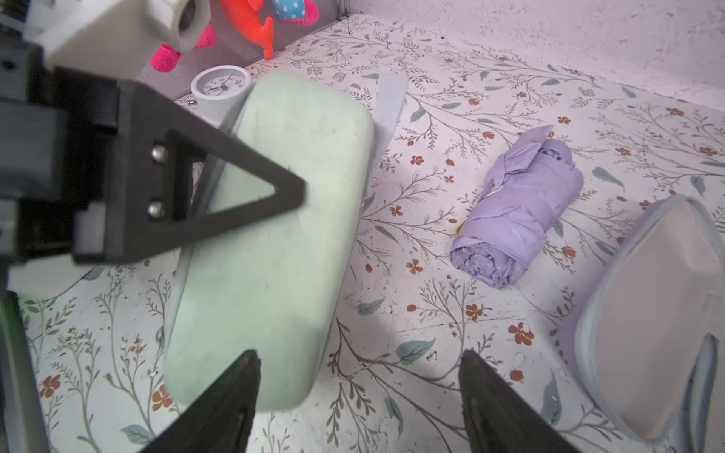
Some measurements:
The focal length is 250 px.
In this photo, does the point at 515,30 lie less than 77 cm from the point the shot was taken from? Yep.
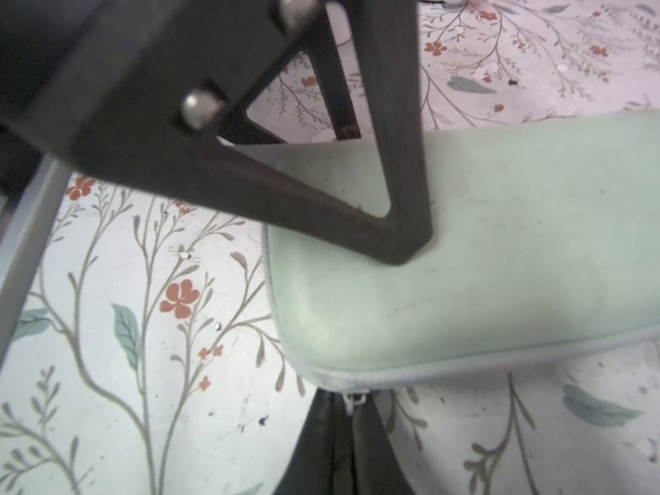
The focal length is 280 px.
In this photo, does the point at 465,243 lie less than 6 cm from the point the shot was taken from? Nope.
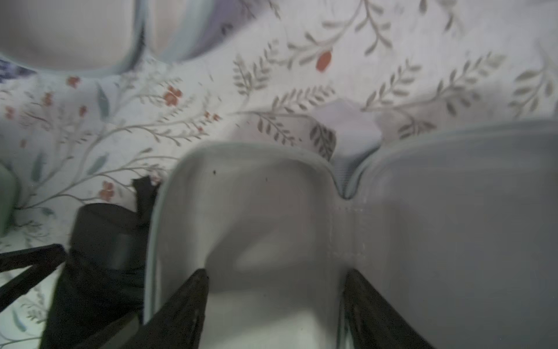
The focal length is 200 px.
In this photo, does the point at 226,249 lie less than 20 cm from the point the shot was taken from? Yep.
